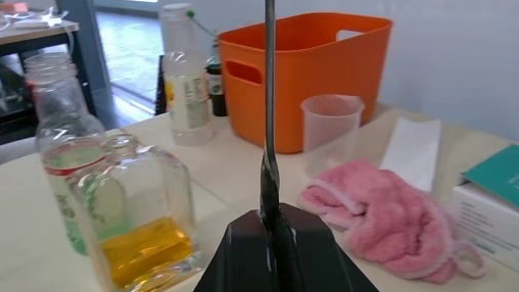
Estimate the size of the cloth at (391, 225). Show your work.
True size ≈ 17.7 cm
Opposite edges: (317, 178), (474, 277)
Size in pixels = √((474 - 317)² + (277 - 178)²) = 186 px
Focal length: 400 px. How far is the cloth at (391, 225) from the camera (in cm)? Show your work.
Distance from the camera = focal length · true size / size in pixels = 400 · 17.7 / 186 = 38.1 cm
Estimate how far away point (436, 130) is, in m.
0.578
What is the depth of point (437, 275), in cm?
34.2
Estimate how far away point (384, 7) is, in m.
0.749
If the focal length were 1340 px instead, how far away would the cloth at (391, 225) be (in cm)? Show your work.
Distance from the camera = focal length · true size / size in pixels = 1340 · 17.7 / 186 = 127.5 cm
